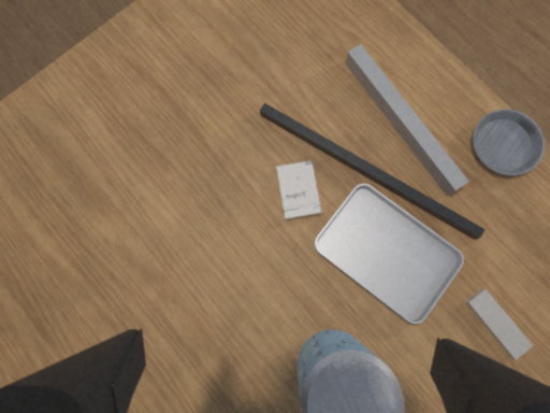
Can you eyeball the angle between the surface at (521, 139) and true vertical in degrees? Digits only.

90

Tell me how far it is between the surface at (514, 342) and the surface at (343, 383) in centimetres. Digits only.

20.4

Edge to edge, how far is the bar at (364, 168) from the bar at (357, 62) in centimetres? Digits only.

1.5

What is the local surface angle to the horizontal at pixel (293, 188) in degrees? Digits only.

0

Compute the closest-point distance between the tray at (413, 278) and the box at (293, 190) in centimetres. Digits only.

1.1

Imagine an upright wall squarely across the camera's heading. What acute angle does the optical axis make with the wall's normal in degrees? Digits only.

79

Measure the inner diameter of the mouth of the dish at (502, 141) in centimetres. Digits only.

6.6

